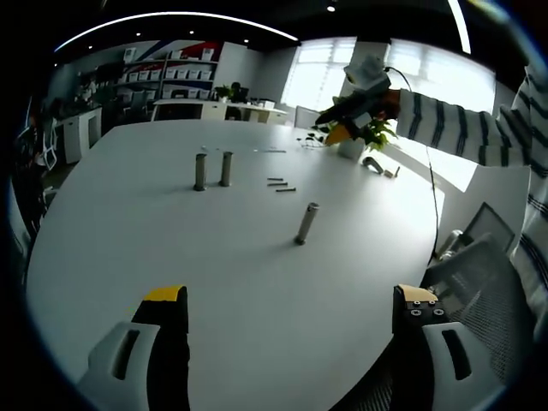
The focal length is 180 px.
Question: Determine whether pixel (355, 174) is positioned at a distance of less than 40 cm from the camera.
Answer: No.

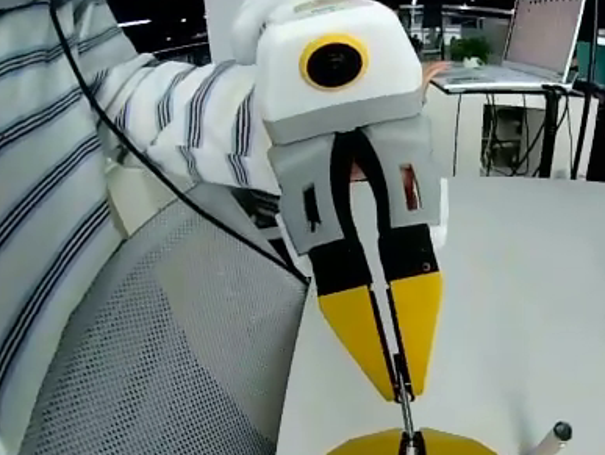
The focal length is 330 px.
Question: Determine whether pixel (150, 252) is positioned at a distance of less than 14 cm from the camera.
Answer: No.

